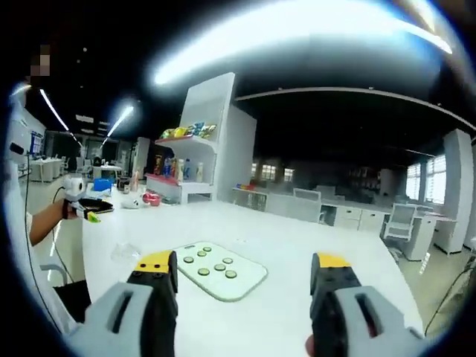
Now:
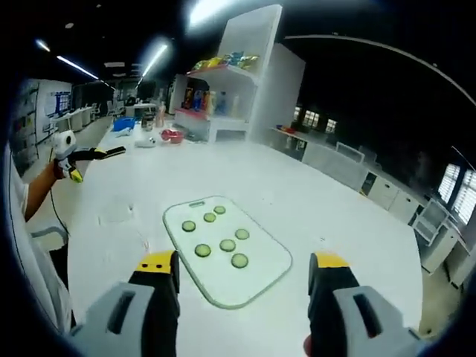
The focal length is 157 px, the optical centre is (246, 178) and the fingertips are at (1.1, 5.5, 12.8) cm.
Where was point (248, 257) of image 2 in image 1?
[236, 272]
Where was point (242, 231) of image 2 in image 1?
[227, 259]
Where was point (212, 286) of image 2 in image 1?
[215, 289]
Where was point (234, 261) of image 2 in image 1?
[227, 275]
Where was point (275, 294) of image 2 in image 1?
[261, 290]
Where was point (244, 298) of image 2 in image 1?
[240, 294]
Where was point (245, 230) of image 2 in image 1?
[229, 258]
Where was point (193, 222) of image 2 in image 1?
[190, 257]
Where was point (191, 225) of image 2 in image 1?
[190, 259]
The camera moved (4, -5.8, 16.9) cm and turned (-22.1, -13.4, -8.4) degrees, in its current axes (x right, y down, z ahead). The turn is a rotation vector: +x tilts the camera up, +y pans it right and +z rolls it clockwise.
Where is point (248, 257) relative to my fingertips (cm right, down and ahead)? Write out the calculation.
In image 1: (236, 272)
Lens distortion: too large to triangulate
Estimated depth: about 28.8 cm
Right of the camera: about 0.5 cm
Down from the camera: about 15.8 cm
Offset = (right, down, depth) - fingertips = (0.5, 15.8, 28.8) - (1.1, 5.5, 12.8) = (-0.6, 10.3, 16.0) cm
Is that point where the fingertips would close? no
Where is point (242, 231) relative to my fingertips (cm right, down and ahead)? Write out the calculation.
In image 1: (227, 259)
Lens distortion: too large to triangulate
Estimated depth: about 34.6 cm
Right of the camera: about -1.0 cm
Down from the camera: about 12.1 cm
Offset = (right, down, depth) - fingertips = (-1.0, 12.1, 34.6) - (1.1, 5.5, 12.8) = (-2.1, 6.6, 21.8) cm
Is that point where the fingertips would close? no
